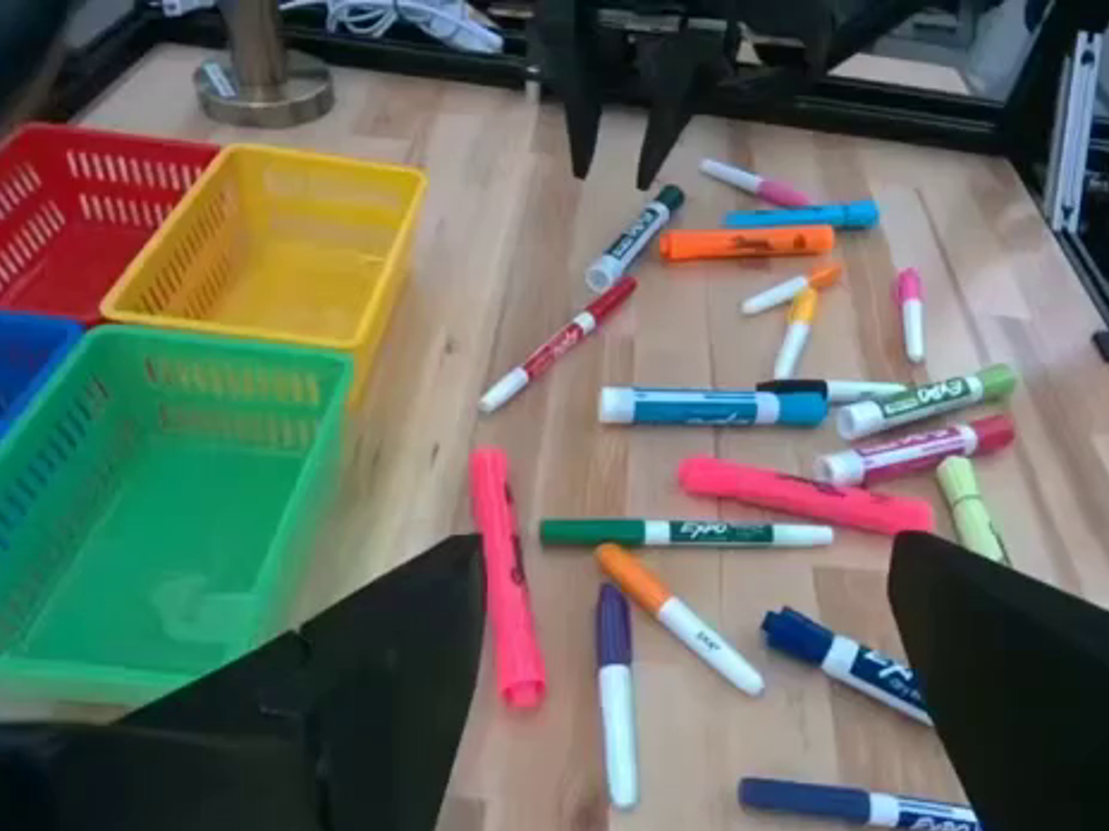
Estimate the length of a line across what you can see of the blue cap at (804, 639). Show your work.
Physical size ~ 2.8 cm
Edge pixels: (763, 619), (827, 651)
Size in pixels = sqrt((827 - 763)**2 + (651 - 619)**2) = 72 px
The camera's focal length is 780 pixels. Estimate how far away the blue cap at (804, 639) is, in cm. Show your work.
Depth = focal length * physical size / size in pixels = 780 * 2.8 / 72 = 30.3 cm
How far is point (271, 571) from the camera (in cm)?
26.1
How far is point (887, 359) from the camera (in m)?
0.465
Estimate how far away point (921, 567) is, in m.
0.098
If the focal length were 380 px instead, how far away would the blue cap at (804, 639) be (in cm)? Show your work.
Depth = focal length * physical size / size in pixels = 380 * 2.8 / 72 = 14.8 cm
